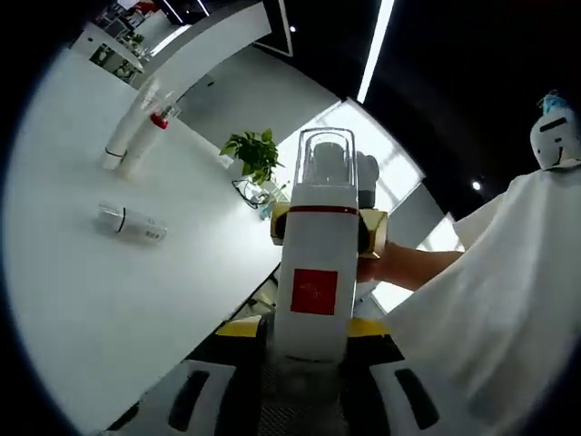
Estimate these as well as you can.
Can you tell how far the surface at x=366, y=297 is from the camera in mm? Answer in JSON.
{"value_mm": 2438}
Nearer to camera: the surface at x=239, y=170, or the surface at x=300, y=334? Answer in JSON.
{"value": "surface at x=300, y=334"}
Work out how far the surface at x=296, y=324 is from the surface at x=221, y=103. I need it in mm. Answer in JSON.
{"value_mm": 3386}
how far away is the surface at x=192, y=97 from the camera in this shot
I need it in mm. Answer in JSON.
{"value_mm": 2383}
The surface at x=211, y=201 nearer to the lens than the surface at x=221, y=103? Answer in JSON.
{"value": true}
